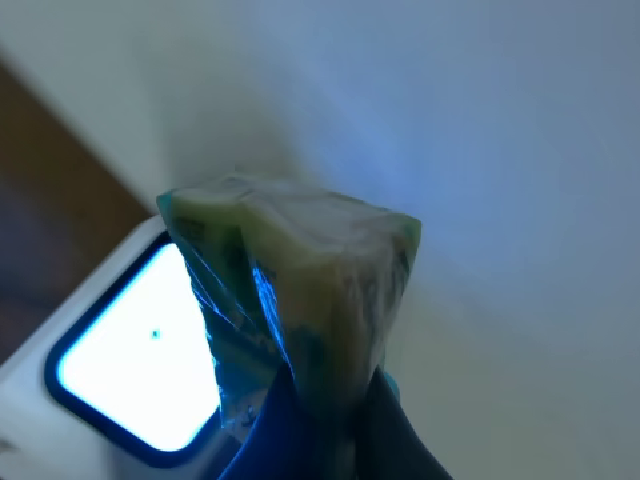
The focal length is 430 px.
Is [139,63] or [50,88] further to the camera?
[50,88]

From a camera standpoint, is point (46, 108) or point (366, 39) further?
point (46, 108)

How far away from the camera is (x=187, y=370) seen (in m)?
0.183

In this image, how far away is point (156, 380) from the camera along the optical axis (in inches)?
6.91

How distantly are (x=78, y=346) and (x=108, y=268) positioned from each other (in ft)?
0.101

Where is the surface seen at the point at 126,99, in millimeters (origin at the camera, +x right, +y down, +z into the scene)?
(-102, -74, 224)

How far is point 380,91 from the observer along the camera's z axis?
0.171 m

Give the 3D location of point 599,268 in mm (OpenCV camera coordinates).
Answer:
(117, 12, 180)

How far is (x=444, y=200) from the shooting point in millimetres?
190

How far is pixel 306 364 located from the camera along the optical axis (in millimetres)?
80

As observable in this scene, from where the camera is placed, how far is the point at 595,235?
6.81 inches

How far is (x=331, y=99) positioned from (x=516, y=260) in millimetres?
108

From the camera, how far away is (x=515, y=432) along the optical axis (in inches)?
10.43

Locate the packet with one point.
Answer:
[292, 267]

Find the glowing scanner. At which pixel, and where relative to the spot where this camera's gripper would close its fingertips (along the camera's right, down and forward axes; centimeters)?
(122,360), offset (-7.7, 1.3, 7.5)

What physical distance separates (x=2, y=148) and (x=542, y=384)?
12.61 inches

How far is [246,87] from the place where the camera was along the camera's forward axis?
19.3cm

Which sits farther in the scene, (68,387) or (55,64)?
(55,64)

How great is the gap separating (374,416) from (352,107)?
0.140 metres
